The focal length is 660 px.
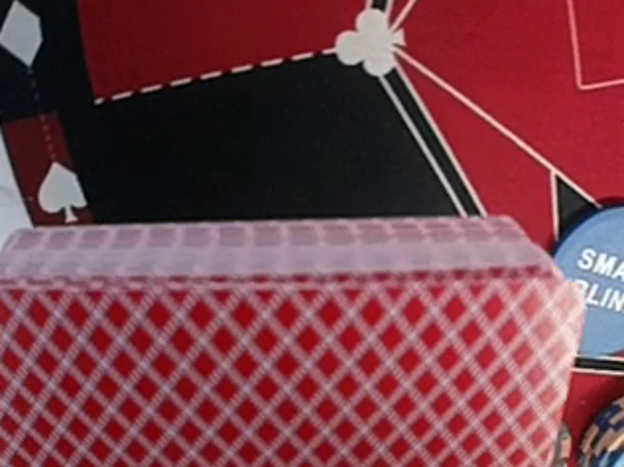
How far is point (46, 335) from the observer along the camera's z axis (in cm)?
5.9

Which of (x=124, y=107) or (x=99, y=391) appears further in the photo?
(x=124, y=107)

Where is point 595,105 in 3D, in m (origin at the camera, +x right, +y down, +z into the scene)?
(0.080, -0.035, 0.173)

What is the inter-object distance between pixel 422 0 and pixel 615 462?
15.3cm

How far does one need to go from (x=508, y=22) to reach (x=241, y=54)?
0.07 metres

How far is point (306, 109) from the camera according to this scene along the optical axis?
0.17 meters

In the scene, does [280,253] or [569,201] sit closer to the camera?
[280,253]

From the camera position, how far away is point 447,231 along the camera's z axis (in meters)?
0.07

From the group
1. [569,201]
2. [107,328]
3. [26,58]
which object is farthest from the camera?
[569,201]

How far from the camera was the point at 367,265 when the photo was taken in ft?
0.21

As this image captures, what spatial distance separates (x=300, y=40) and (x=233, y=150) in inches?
1.28

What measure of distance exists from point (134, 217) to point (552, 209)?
115 mm

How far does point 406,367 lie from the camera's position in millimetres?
63

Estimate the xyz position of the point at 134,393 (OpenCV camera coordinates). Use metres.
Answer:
(-0.017, 0.016, 0.062)

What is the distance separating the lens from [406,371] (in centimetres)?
6.3

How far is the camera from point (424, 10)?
160mm

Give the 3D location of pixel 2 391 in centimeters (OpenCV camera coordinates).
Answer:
(-3.1, 1.6, 6.2)

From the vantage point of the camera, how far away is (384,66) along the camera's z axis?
16.4cm

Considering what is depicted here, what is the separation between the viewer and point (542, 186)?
0.586 ft

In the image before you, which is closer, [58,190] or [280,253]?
[280,253]

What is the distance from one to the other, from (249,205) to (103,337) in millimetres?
114

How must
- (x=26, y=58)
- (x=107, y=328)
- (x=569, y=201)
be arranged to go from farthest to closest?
(x=569, y=201) → (x=26, y=58) → (x=107, y=328)
